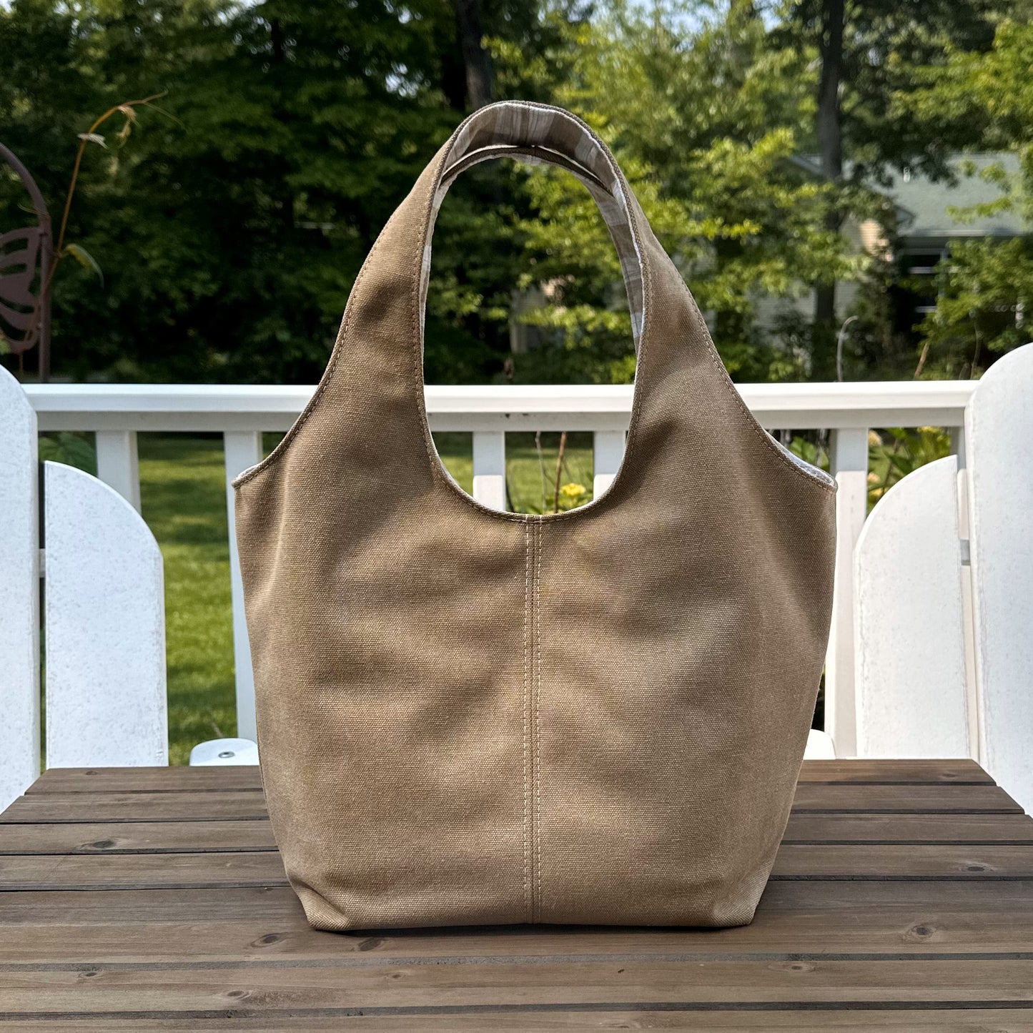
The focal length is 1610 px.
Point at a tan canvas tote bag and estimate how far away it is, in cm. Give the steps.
Position in the image: (533, 623)
Edge pixels: (515, 102), (540, 921)
Span in pixels = √((540 − 515)² + (921 − 102)²) = 819 px
True span ≈ 51.7 cm
Distance from the camera = focal length × true span / span in pixels = 1610 × 51.7 / 819 = 101.6 cm
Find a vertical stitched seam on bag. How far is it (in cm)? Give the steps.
Position in the image: (527, 725)
Edge pixels: (527, 524), (527, 921)
Span in pixels = 921 − 524 = 397 px
True span ≈ 25.2 cm
Distance from the camera = focal length × true span / span in pixels = 1610 × 25.2 / 397 = 102.2 cm
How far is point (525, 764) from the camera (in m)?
1.02
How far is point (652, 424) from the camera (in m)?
1.00
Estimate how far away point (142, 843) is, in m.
1.17
